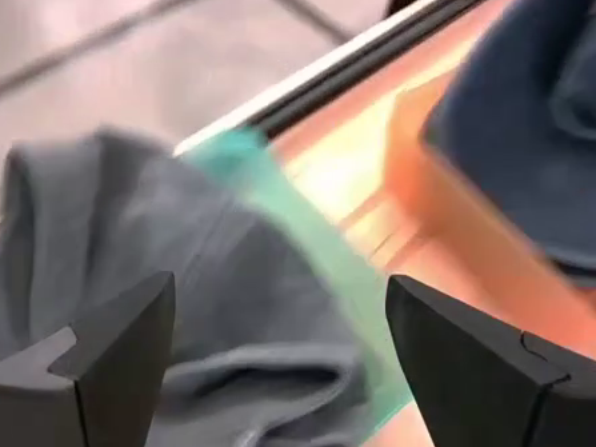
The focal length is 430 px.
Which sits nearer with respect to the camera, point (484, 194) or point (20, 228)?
point (20, 228)

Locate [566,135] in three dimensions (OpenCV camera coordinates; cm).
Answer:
(16.3, -5.4, 28.2)

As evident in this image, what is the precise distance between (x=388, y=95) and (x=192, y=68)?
1.341m

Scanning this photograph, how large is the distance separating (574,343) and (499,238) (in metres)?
0.076

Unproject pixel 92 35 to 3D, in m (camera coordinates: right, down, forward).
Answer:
(-0.806, -0.740, 1.606)

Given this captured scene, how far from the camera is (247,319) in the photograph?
0.239 meters

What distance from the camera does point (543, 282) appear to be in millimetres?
267

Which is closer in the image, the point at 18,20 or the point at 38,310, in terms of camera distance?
the point at 38,310

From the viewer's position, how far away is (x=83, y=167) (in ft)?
0.765

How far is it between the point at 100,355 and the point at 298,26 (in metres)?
1.813

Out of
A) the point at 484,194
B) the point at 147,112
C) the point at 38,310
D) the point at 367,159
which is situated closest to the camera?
the point at 38,310

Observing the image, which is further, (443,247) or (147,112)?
(147,112)

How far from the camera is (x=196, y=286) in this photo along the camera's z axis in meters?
0.230

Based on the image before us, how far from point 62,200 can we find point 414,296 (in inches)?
8.09

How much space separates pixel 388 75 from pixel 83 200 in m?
0.278

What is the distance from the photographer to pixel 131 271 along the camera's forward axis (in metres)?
0.232

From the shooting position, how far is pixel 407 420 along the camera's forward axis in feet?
0.848

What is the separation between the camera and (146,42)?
1604mm

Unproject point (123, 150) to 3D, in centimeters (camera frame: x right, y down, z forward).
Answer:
(-10.2, -4.3, 24.3)

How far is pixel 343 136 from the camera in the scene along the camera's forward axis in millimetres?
356

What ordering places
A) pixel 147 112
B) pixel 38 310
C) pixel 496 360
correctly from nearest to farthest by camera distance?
1. pixel 496 360
2. pixel 38 310
3. pixel 147 112

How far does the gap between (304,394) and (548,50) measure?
245 mm

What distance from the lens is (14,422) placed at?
40 millimetres
